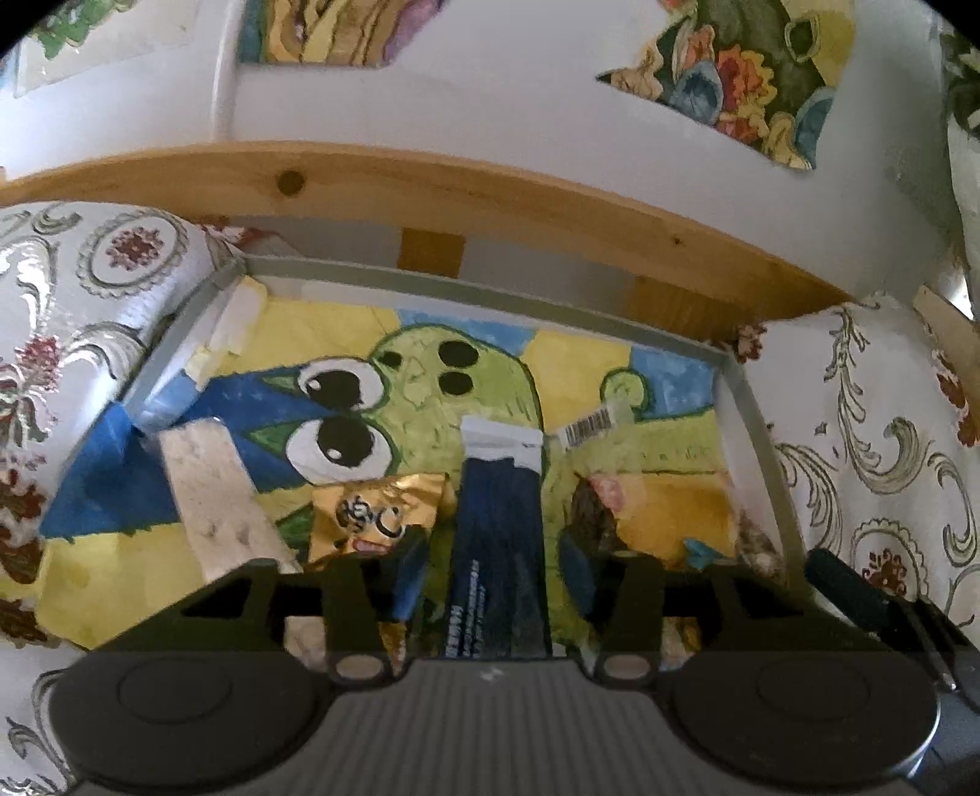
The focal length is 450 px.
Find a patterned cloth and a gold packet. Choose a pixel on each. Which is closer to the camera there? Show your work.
Patterned cloth: pixel (862, 401), depth ≈ 24.0 cm
Gold packet: pixel (359, 515), depth ≈ 18.7 cm
Compare the depths: 18.7 < 24.0
Answer: gold packet
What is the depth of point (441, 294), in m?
0.28
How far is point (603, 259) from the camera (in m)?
0.32
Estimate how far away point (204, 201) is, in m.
0.25
